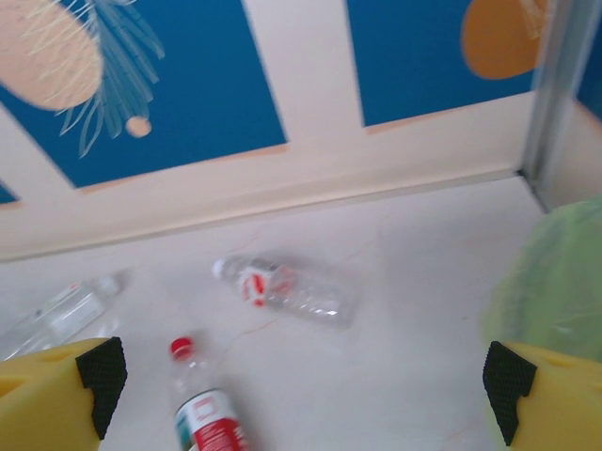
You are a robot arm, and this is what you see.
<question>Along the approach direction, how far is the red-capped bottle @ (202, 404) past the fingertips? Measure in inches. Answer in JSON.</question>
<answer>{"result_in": 8.1}</answer>
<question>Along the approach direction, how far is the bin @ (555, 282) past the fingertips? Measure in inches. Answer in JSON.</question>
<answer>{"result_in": 4.1}</answer>
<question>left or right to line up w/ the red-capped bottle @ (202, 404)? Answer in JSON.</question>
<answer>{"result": "left"}</answer>
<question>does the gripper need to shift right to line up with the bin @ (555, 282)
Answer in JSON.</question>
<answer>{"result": true}</answer>
